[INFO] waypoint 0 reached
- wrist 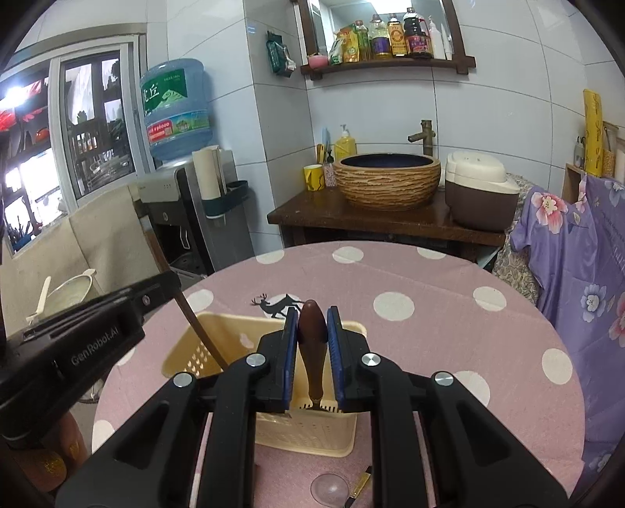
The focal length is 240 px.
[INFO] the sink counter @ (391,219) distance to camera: 67.0 centimeters
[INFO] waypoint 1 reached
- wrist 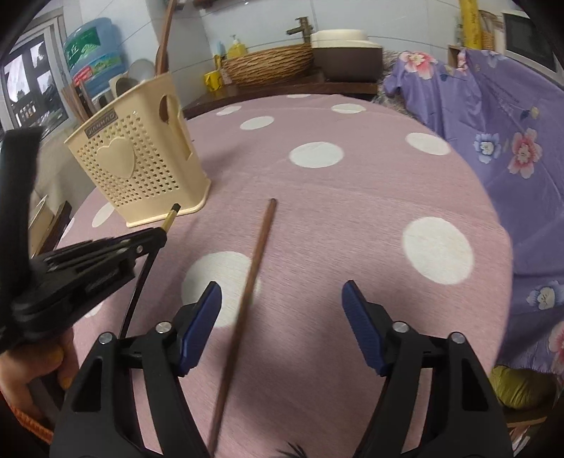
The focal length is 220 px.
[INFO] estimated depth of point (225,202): 23.5 centimeters
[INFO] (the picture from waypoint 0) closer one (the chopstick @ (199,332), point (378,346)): the chopstick @ (199,332)
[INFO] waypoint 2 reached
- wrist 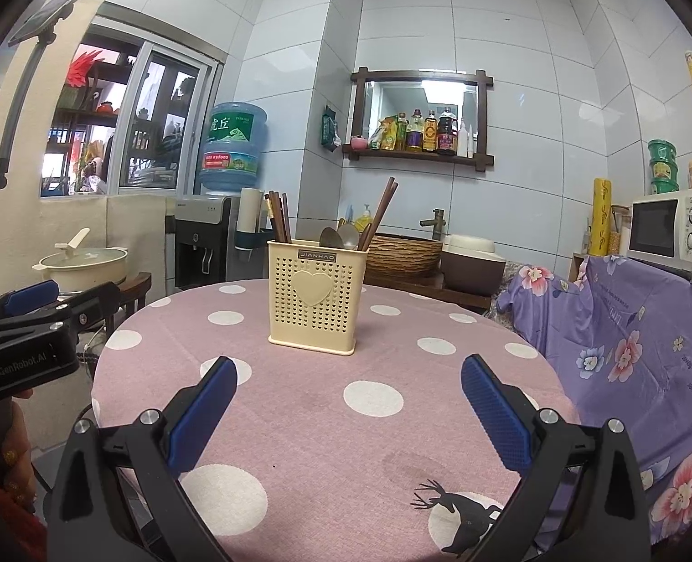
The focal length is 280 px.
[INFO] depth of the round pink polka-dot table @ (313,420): 25.5 centimeters
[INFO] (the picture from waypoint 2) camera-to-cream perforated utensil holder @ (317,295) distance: 38.8 centimeters
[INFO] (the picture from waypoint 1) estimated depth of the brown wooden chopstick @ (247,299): 15.3 centimeters
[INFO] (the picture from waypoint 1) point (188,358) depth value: 6.4 centimeters
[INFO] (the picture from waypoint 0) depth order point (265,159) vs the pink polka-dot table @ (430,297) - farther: point (265,159)
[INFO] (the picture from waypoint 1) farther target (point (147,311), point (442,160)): point (442,160)
